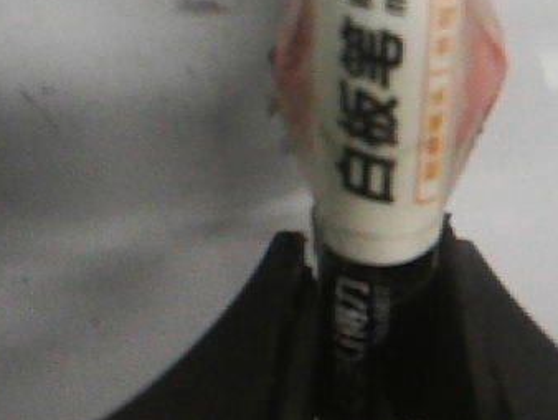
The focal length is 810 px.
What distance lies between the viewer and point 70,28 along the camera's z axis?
129 millimetres

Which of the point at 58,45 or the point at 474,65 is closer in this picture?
the point at 474,65

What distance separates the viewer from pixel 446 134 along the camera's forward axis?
8.9 centimetres

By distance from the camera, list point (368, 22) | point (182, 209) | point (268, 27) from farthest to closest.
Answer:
point (182, 209), point (268, 27), point (368, 22)

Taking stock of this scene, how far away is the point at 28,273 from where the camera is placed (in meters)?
0.169

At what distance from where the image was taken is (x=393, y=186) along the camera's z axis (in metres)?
0.091

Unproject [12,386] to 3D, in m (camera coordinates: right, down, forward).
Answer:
(-0.058, 0.038, 0.196)

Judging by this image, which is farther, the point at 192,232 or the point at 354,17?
the point at 192,232

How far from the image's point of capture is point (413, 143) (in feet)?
0.286

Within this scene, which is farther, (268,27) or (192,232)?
(192,232)

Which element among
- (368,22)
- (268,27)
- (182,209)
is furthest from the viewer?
(182,209)

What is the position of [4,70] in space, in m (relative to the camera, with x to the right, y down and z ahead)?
(-0.043, -0.023, 0.134)

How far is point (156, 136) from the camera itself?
145mm

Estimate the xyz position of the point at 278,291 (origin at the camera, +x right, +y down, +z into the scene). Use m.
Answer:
(0.000, 0.010, 0.103)

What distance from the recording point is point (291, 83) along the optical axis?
94mm

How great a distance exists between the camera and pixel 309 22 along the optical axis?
0.084 m

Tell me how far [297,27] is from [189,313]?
104 mm

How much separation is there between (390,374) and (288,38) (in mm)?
48

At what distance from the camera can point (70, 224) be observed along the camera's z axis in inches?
6.28

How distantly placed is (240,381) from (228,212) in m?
0.079

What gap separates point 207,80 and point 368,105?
0.057 m
